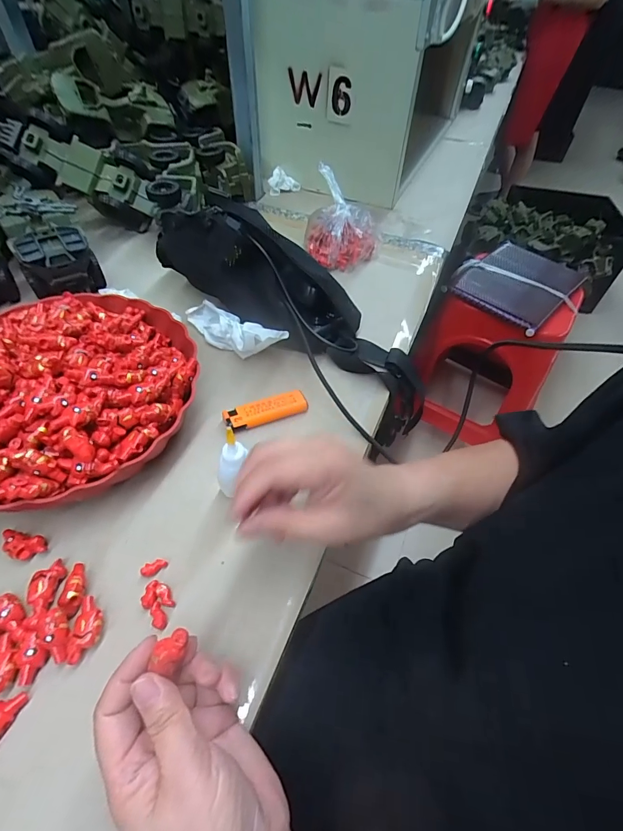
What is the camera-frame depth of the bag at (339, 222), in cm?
57.5
